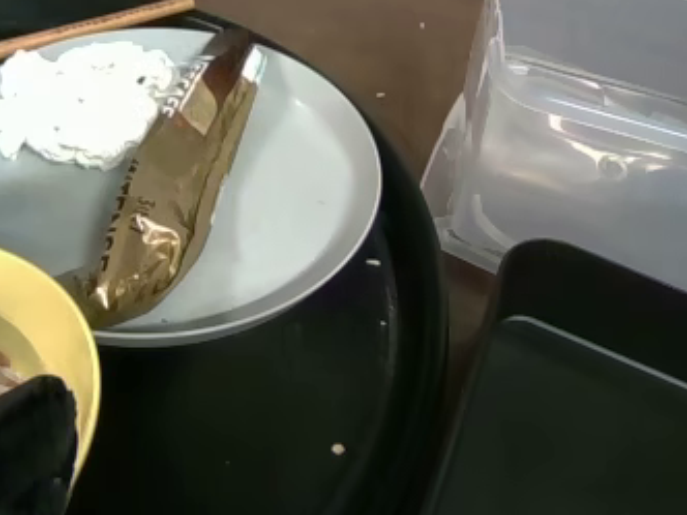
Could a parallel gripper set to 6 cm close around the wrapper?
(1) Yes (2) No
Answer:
1
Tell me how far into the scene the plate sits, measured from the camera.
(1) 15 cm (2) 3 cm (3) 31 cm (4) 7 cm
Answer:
3
